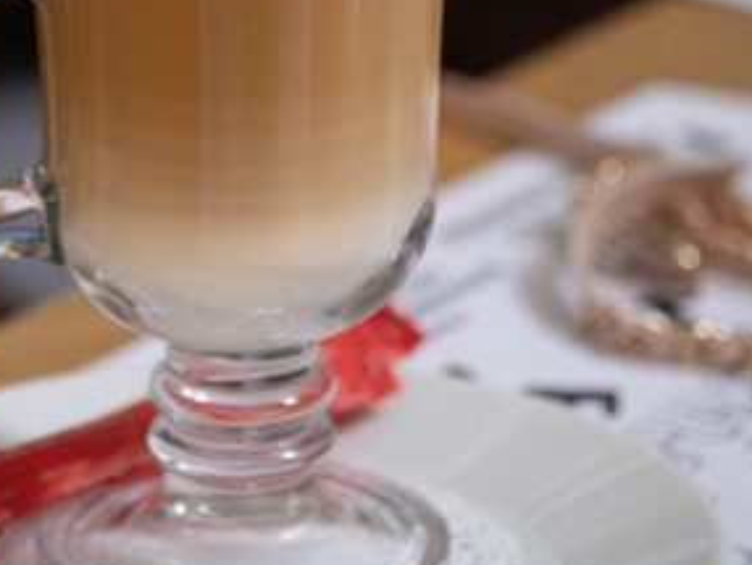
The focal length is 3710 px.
(1) What's the distance to the glass mug foot located at (245, 511) from the camera position?
A) 90.8cm
B) 60.2cm
C) 40.0cm
D) 136.8cm
Solution: B
(2) What's the distance to the glass latte mug from the camera position?
A) 58.2cm
B) 29.4cm
Solution: A
(3) What's the distance to the red sugar packet from the camera position?
A) 15.9cm
B) 8.1cm
C) 31.4cm
D) 62.0cm
Solution: D
